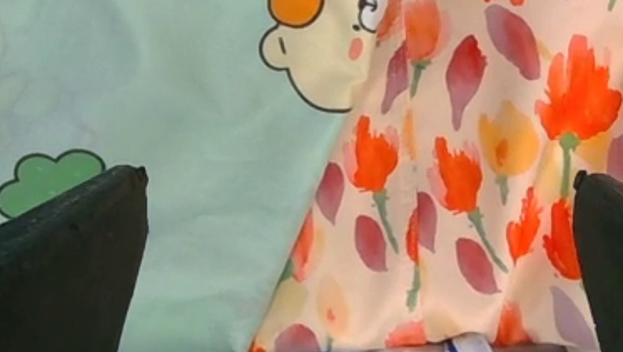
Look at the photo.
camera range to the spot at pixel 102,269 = 13.0 cm.
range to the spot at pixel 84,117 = 29.3 cm.
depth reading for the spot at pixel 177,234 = 29.8 cm.
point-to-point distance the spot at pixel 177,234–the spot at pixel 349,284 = 7.3 cm.
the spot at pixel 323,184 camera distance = 30.9 cm.
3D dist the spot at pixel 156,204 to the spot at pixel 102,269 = 17.1 cm.
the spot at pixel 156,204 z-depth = 29.9 cm.
